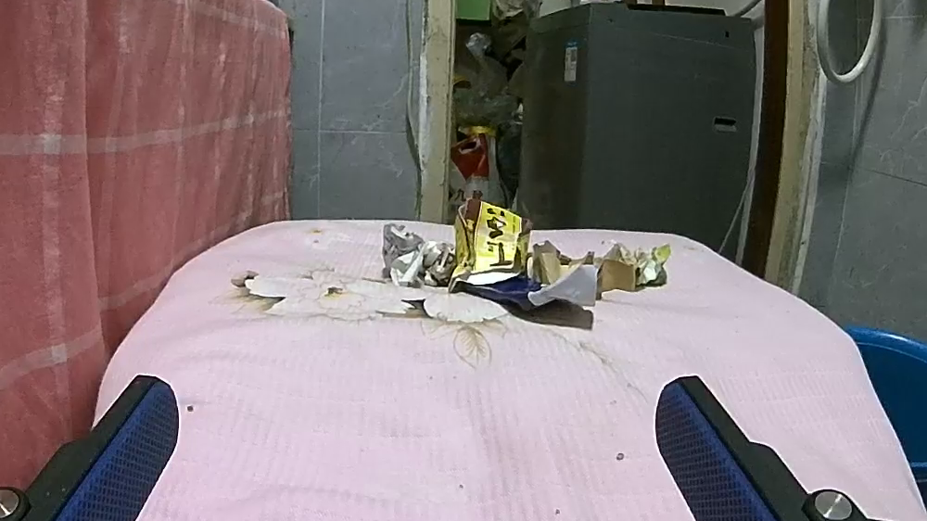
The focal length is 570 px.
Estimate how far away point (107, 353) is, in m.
0.33
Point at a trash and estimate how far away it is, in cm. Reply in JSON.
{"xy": [415, 260], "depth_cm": 37.7}
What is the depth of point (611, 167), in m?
1.27
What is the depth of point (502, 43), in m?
1.79
